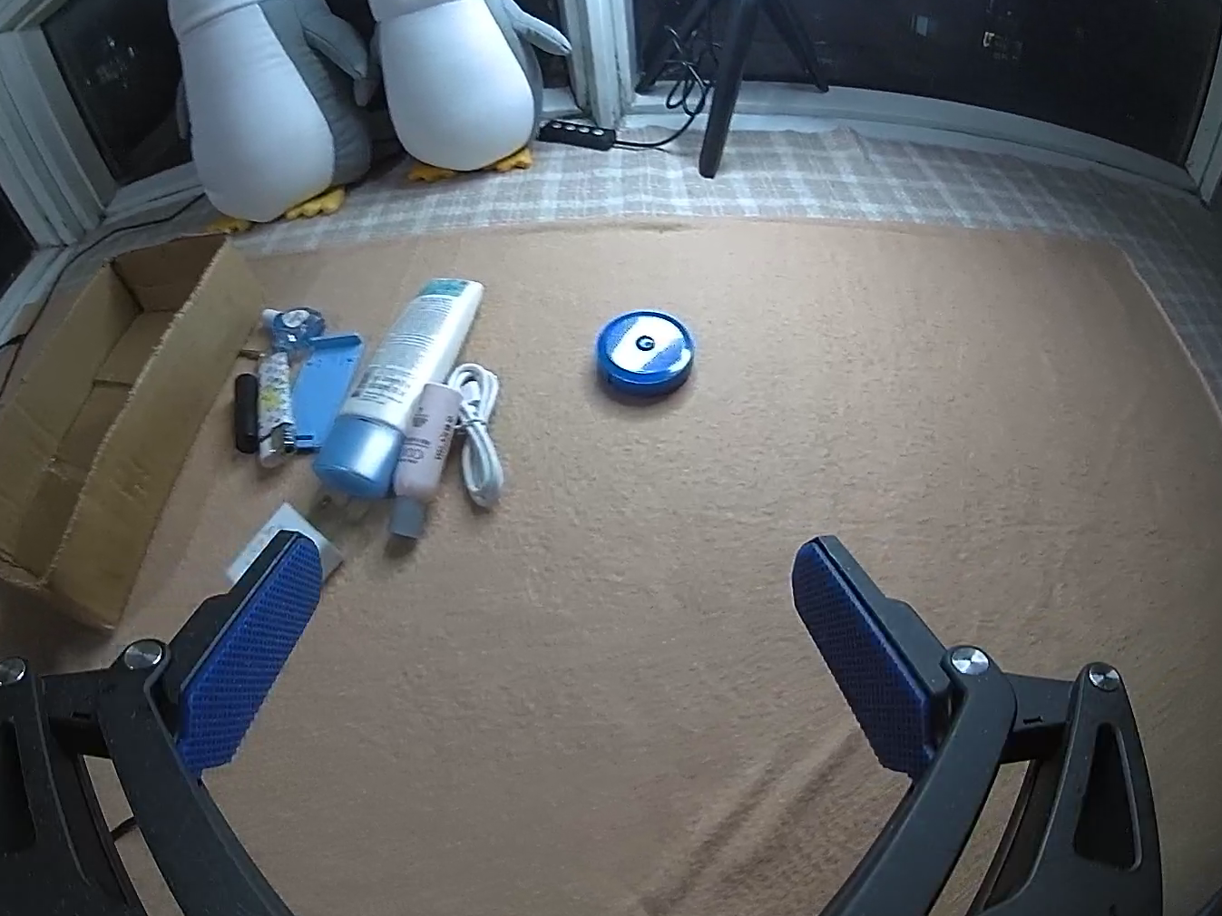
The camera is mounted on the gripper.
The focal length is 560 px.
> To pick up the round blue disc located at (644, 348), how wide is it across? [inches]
1.9 in
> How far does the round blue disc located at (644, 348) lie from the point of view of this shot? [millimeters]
281 mm
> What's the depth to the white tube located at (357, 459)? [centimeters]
24.2 cm
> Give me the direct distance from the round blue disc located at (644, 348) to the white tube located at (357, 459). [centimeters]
14.9 cm
